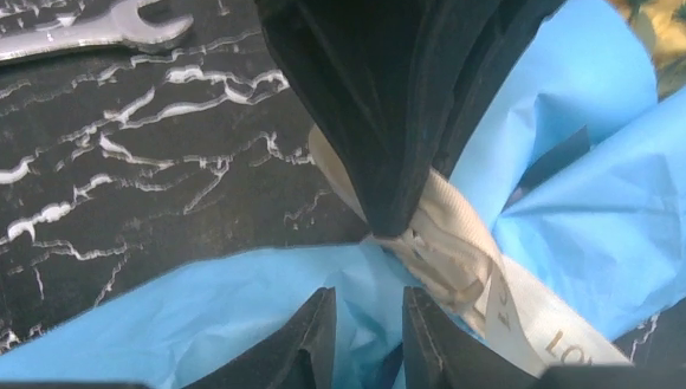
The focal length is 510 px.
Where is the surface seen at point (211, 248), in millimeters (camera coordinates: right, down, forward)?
(-64, 27, 252)

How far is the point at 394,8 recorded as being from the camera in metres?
0.128

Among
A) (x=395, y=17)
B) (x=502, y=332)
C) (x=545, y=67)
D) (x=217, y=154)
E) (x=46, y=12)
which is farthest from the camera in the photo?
(x=46, y=12)

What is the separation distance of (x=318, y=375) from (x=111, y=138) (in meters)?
0.224

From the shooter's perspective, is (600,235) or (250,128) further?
(250,128)

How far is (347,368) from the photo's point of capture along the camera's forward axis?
164 mm

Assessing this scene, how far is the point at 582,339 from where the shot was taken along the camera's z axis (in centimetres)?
18.7

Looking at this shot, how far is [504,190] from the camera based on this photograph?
0.643ft

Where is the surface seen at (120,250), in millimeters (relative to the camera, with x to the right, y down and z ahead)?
(-105, 27, 247)

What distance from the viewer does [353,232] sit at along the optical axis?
10.42 inches

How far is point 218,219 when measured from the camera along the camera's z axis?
0.262 meters

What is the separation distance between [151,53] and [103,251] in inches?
5.41

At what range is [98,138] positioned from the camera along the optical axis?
285mm

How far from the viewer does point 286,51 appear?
157mm

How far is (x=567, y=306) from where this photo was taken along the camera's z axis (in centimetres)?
19.5

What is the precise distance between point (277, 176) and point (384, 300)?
5.17 inches

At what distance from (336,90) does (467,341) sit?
91 millimetres

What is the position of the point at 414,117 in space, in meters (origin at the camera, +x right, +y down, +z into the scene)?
(0.019, -0.020, 0.133)

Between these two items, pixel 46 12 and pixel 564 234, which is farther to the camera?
pixel 46 12

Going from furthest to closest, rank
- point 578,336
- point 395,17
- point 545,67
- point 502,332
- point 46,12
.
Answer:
point 46,12, point 545,67, point 578,336, point 502,332, point 395,17

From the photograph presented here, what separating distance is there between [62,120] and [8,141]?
0.090 ft

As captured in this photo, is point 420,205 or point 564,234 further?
point 564,234
